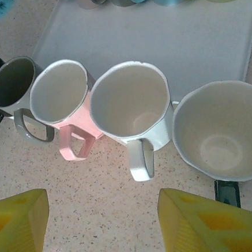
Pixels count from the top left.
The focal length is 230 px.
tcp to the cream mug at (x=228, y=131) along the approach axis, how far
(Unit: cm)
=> Roughly 15.4 cm.
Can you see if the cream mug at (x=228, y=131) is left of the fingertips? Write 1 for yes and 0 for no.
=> 0
